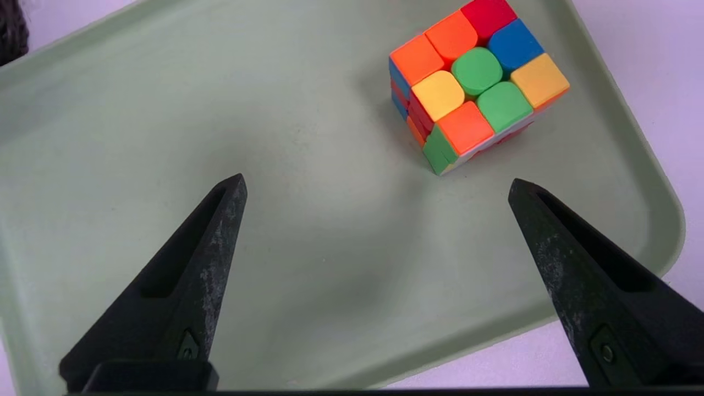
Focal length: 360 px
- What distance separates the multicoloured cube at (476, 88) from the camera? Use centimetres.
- Somewhere near 15.0 cm.
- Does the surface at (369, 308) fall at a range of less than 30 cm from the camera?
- yes
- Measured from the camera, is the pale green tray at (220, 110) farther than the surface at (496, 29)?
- yes
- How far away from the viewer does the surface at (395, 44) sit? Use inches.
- Approximately 8.4 in.
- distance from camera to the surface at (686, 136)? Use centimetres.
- About 19.1 cm from the camera.
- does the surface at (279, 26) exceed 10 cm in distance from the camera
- yes
